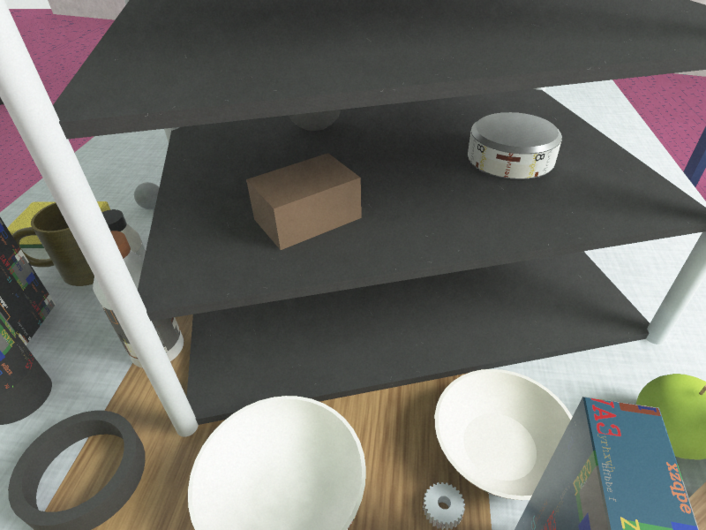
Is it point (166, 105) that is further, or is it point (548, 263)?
point (548, 263)

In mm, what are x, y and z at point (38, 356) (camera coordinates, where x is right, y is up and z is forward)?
(-332, -96, 493)

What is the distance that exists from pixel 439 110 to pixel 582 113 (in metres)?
0.490

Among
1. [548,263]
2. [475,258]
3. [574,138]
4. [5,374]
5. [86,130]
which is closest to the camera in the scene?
[86,130]

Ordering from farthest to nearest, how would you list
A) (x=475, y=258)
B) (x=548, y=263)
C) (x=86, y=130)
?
(x=548, y=263)
(x=475, y=258)
(x=86, y=130)

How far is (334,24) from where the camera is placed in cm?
36.5

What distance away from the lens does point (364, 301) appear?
526mm

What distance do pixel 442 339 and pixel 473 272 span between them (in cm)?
11.4

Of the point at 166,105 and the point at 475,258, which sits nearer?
the point at 166,105

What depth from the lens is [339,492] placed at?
1.203 feet

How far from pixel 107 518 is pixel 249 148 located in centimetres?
36.5

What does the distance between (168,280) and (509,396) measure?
30.8cm

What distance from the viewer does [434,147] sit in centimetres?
50.2

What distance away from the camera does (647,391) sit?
0.390 metres

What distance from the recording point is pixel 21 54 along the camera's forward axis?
0.212 meters

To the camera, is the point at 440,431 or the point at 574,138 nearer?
the point at 440,431

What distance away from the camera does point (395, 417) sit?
1.399ft

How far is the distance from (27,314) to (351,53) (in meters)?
0.447

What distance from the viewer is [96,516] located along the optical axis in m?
0.356

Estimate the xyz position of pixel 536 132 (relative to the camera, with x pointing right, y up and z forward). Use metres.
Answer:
(0.174, 0.126, 0.445)

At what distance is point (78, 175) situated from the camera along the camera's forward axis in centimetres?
25.3

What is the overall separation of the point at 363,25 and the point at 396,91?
13.2cm

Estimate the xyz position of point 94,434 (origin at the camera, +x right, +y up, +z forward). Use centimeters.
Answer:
(-23.2, -15.2, 42.0)
